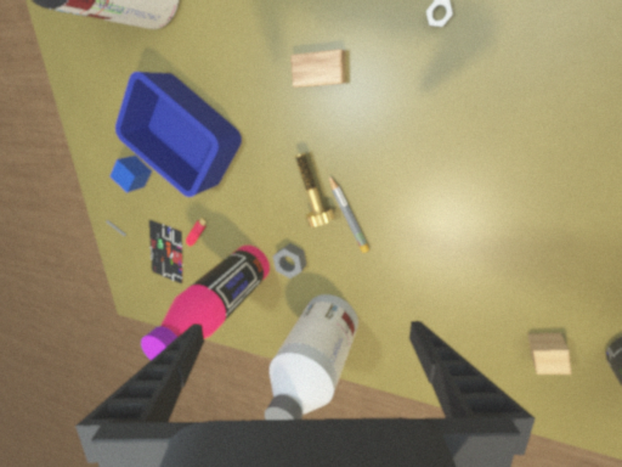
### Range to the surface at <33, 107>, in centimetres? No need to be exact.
Roughly 139 cm from the viewpoint.

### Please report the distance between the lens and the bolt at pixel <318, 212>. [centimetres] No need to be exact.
Roughly 33 cm from the viewpoint.

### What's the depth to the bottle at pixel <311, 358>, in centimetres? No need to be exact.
Depth: 30 cm.

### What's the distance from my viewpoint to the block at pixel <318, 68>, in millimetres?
Somewhere near 284 mm.

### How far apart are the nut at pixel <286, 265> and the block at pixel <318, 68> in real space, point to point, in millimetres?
Close to 208 mm.

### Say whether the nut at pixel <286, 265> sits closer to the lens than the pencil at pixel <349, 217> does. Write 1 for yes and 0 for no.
0

